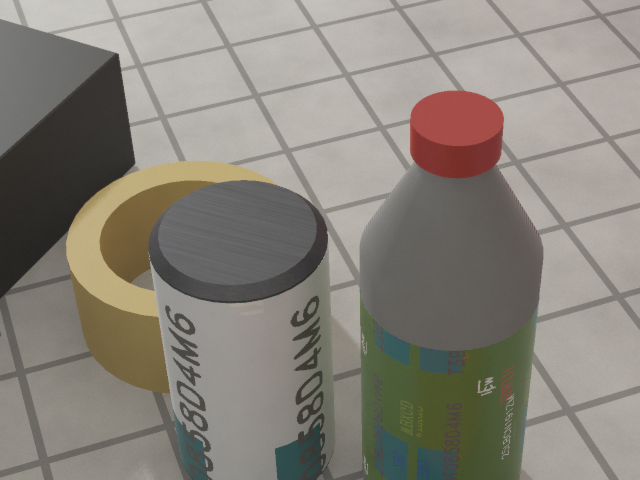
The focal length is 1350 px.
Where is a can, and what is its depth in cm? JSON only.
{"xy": [246, 331], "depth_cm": 48.1}
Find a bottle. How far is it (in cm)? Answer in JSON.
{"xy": [448, 305], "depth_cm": 44.8}
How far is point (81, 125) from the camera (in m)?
0.663
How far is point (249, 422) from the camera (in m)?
0.514
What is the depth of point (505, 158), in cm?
71.5
